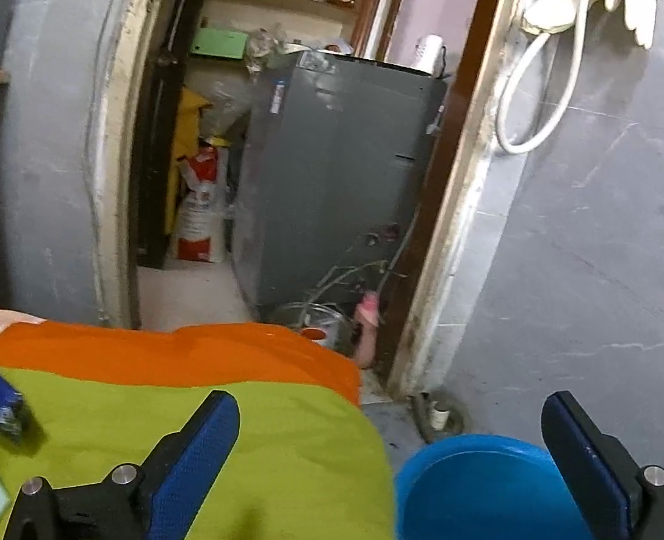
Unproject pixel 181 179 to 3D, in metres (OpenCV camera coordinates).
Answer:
(-0.633, -0.376, 1.443)

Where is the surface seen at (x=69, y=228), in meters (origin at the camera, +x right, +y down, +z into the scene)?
(-0.471, -0.079, 0.543)

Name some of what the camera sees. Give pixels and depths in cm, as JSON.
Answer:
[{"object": "bucket", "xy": [507, 537], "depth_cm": 34.9}, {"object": "cloth", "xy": [293, 488], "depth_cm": 17.6}]

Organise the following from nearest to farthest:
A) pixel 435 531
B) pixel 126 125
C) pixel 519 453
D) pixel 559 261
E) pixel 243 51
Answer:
1. pixel 519 453
2. pixel 435 531
3. pixel 126 125
4. pixel 559 261
5. pixel 243 51

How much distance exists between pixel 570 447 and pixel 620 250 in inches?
24.78

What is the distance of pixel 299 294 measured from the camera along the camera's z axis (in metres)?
1.16

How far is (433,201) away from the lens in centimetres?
84.8

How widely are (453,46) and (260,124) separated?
690mm

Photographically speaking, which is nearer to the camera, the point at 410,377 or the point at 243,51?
the point at 410,377

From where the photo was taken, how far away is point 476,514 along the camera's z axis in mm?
370

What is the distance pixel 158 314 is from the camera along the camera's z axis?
115.6cm

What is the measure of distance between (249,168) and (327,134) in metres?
0.39

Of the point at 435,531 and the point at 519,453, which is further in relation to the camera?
the point at 435,531

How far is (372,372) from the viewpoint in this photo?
1073 millimetres

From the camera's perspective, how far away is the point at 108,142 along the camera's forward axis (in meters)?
0.52

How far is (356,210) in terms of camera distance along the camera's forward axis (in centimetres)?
111.6

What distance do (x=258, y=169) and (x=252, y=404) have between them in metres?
1.01

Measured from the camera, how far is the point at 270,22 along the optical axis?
1.56 meters
